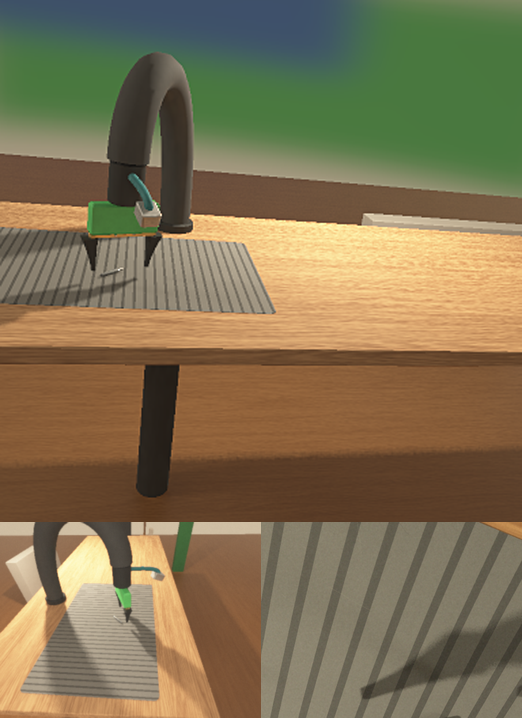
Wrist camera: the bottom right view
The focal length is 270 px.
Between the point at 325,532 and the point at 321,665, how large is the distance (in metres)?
0.08

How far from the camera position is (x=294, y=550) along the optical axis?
6.06 inches

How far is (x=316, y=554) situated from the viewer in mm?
154

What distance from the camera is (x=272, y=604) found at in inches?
6.57

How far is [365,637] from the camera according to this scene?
0.17 metres

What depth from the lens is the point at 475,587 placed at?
15.3cm

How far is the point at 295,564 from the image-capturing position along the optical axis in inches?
6.17

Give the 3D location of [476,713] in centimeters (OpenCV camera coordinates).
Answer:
(5.9, 6.5, 18.5)

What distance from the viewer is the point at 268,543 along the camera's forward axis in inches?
6.05

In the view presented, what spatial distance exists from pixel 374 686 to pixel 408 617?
55 mm

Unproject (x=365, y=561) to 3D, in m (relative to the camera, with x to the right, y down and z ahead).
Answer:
(-0.014, -0.032, 0.153)

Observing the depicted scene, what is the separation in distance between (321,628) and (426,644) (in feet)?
0.21

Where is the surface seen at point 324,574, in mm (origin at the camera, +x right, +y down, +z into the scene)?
(-37, -25, 158)

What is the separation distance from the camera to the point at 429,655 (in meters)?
0.17

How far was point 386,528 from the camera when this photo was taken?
0.477 feet
